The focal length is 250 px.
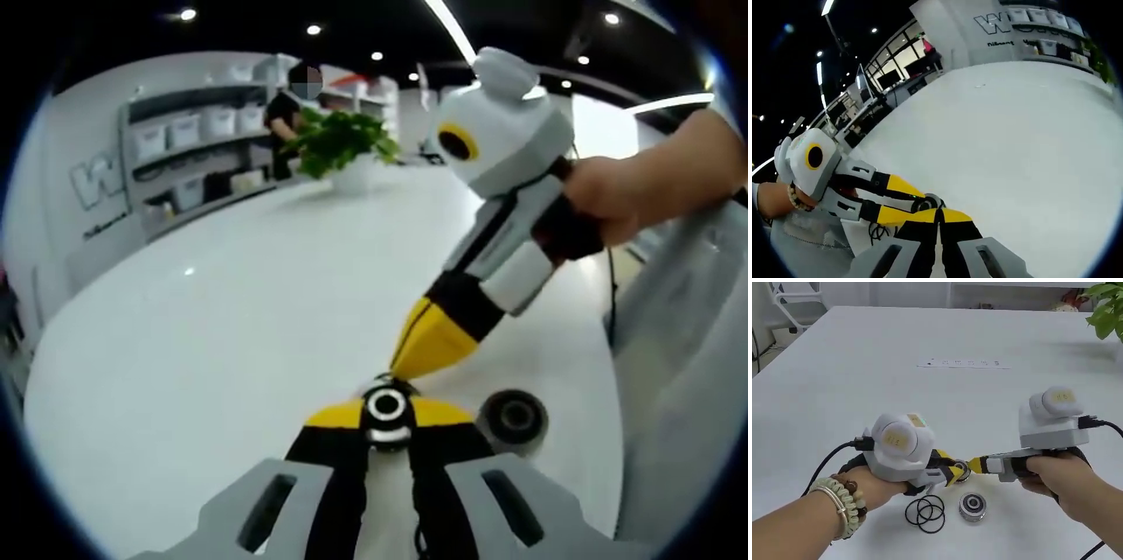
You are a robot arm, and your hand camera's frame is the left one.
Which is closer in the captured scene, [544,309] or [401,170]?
[544,309]

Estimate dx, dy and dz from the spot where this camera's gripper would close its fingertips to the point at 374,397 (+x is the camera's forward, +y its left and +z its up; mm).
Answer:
(10, 7, 0)

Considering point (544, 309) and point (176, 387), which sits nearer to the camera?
point (176, 387)

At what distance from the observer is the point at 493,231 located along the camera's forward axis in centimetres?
13.9

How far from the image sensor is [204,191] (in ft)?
5.43

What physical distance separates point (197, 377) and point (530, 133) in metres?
0.28

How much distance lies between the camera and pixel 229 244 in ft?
1.46

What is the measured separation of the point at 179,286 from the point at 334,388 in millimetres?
334

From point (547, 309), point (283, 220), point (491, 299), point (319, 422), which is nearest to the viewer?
point (319, 422)

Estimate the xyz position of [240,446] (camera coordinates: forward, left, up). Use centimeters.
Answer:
(11.2, 8.7, -9.9)

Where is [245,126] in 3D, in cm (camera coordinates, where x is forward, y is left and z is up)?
(159.0, 116.9, 140.5)

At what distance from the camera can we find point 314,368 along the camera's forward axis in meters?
0.17

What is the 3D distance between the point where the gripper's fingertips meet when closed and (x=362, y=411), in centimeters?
1.9

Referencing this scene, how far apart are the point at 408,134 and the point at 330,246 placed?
195.18 inches

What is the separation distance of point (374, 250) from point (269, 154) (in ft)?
9.12

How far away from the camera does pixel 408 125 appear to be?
13.701ft

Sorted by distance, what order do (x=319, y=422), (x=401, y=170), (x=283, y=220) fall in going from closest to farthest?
(x=319, y=422)
(x=283, y=220)
(x=401, y=170)

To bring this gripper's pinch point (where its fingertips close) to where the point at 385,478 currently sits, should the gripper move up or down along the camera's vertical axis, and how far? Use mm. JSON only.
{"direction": "down", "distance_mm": 40}

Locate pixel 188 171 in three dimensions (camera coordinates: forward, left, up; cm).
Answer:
(164.2, 181.7, 110.1)

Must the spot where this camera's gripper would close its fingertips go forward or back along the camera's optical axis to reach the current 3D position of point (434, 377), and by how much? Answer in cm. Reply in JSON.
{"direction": "forward", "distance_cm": 4.3}

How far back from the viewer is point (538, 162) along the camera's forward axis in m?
0.09

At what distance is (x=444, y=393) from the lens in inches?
5.80

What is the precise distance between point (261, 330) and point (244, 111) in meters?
2.28

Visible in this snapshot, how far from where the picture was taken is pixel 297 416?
13.7 centimetres

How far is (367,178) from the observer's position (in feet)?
2.36

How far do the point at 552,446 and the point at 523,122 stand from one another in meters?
0.18
